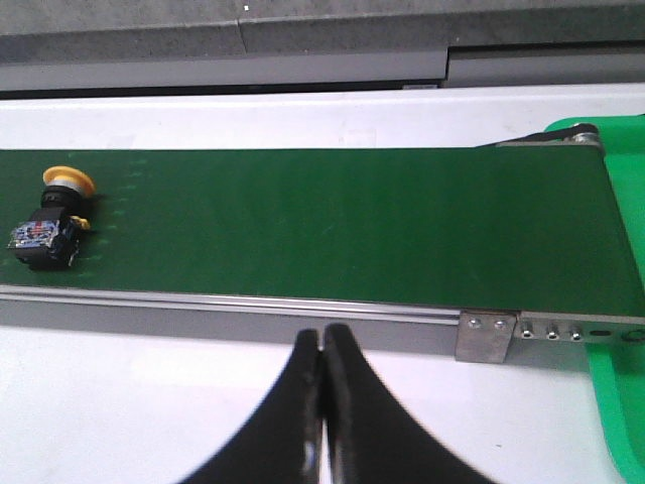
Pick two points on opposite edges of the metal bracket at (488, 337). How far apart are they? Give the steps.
True size ≈ 3.2 cm
Edge pixels: (458, 336), (511, 338)
Size in the image = √((511 - 458)² + (338 - 336)²) = 53 px
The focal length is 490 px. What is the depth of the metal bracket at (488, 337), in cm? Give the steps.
Distance from the camera = focal length × true size / size in the image = 490 × 3.2 / 53 = 29.6 cm
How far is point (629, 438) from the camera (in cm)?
27.9
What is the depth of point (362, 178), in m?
0.378
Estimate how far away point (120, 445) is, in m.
0.346
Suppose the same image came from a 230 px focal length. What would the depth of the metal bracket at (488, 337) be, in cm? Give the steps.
Distance from the camera = focal length × true size / size in the image = 230 × 3.2 / 53 = 13.9 cm
